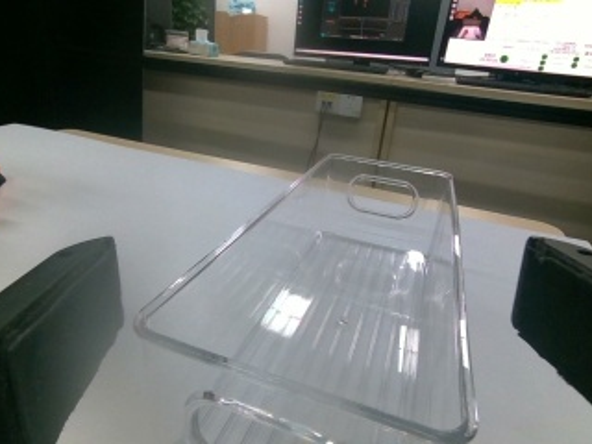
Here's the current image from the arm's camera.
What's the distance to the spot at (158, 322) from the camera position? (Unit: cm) around 13 cm
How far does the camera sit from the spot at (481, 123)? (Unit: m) around 1.40 m
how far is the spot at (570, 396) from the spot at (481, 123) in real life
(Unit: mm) around 1355 mm
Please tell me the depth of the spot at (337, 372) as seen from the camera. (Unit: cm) around 21 cm
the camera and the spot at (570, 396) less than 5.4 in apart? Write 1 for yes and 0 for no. 0
